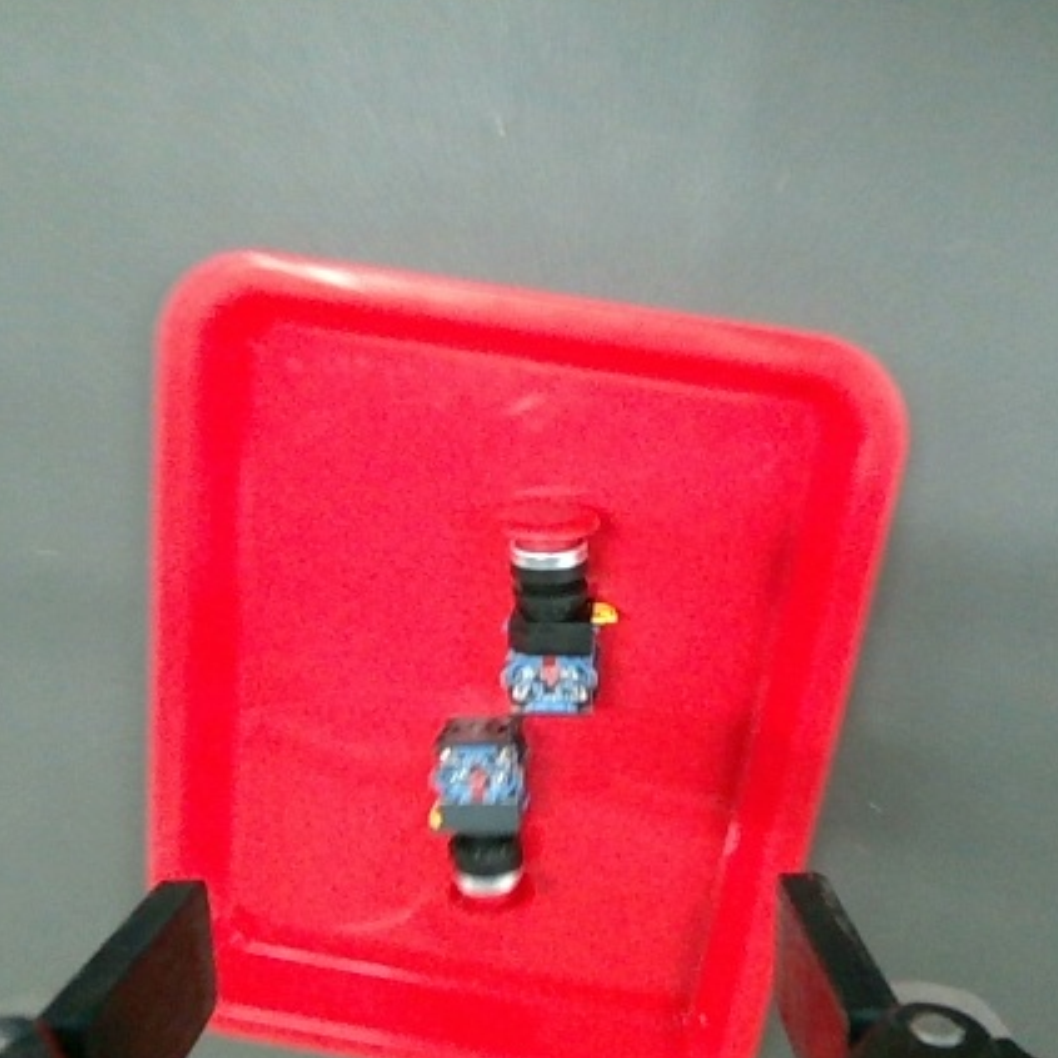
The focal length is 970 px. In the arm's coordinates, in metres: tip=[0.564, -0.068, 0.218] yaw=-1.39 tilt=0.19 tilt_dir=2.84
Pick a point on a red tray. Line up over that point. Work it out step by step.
Red tray: at (328, 591)
Where the gripper would land: (575, 610)
Error right in the image ≈ -0.101 m
Error up in the image ≈ -0.001 m
Image right, in the arm's axes = (cos(yaw), sin(yaw)) = (cos(-1.39), sin(-1.39)) = (0.180, -0.984)
Image up, in the arm's axes = (-sin(yaw), cos(yaw)) = (0.984, 0.180)
Move = error right × image right + error up × image up = -0.101 × (0.180, -0.984) + (-0.001) × (0.984, 0.180) = (-0.019, 0.099) m
New position = tip + move = (0.564, -0.068) + (-0.019, 0.099) = (0.545, 0.031) m
Distance to move = √((-0.019)² + 0.099²) = 0.101 m
Lined up before moving (within 0.02 m)? 0.101 ≥ 0.02, so no
